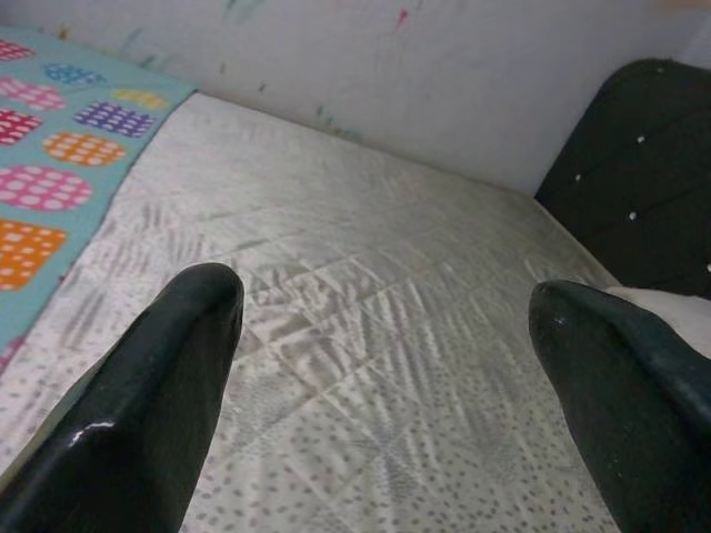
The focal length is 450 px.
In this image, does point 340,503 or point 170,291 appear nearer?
point 170,291

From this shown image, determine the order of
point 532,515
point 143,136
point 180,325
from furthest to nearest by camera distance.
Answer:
point 143,136 → point 532,515 → point 180,325

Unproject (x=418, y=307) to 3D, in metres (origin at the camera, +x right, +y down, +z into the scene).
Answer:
(0.100, 0.066, 0.757)

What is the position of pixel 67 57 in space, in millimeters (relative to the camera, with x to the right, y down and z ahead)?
(-680, -494, 1055)

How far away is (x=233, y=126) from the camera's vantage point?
1.12 metres

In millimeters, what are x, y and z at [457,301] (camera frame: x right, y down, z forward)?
(179, 61, 817)

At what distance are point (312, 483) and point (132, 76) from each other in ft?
3.59

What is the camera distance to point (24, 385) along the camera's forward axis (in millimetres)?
419

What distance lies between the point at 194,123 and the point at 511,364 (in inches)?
33.62

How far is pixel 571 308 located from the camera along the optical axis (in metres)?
0.09

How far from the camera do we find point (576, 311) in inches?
3.31

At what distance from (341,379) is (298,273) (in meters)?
0.21

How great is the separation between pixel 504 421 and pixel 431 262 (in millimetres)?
372

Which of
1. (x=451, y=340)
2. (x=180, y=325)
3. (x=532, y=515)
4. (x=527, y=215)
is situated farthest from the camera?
(x=527, y=215)

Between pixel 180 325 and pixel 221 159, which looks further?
pixel 221 159

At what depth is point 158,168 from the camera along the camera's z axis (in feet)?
2.70

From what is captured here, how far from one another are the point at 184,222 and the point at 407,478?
50.1cm

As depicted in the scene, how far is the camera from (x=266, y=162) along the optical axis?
1012mm

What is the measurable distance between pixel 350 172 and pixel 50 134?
2.078ft

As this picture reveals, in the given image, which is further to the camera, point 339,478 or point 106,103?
point 106,103

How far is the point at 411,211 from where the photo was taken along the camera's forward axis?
108.7 centimetres

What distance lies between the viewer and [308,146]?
1199 millimetres

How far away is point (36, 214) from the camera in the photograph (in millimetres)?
610
